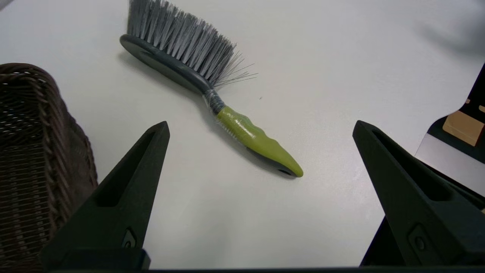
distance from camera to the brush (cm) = 29.0
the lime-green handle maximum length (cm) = 11.6
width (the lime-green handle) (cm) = 2.4
